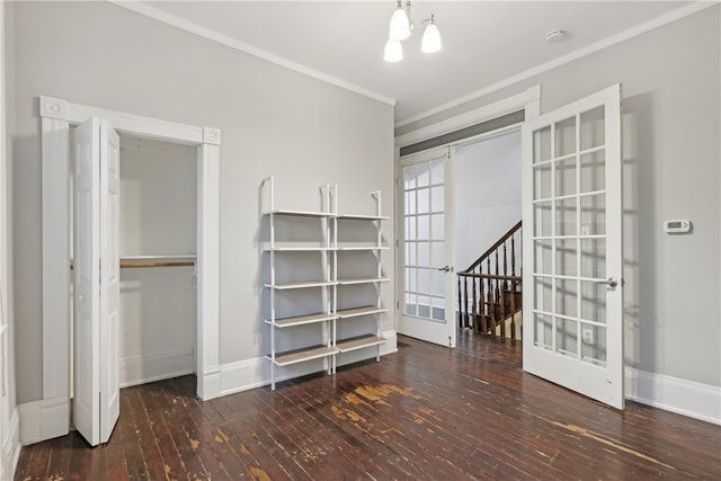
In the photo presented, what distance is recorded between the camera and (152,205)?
325 cm

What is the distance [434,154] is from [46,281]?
3.78m

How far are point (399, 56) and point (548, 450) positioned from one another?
100 inches

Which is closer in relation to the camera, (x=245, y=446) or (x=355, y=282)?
(x=245, y=446)

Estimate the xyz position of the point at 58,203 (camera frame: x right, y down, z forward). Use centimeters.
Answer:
(-185, -23, 227)

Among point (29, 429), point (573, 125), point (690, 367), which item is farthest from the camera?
point (573, 125)

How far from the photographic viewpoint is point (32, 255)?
2.21 m

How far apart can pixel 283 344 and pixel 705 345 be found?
3.12 metres

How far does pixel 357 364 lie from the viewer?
3678 millimetres

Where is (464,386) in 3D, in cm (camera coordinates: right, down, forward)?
(87, 122, 310)

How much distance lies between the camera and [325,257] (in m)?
3.51

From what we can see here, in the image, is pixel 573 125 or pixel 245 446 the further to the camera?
pixel 573 125

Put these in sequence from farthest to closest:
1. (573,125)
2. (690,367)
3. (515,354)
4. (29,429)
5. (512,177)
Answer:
(512,177), (515,354), (573,125), (690,367), (29,429)

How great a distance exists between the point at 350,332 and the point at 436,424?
1.45m

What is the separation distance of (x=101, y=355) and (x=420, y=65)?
334 centimetres

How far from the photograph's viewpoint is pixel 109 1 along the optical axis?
248 centimetres

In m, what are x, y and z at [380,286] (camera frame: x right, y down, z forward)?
(0.20, 0.47, 3.78)

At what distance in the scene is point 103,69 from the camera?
2461mm

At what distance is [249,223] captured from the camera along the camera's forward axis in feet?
10.1

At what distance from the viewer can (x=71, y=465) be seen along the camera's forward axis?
1980mm

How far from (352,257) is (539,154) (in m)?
1.98

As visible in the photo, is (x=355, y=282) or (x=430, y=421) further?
(x=355, y=282)

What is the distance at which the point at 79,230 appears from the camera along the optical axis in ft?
7.47
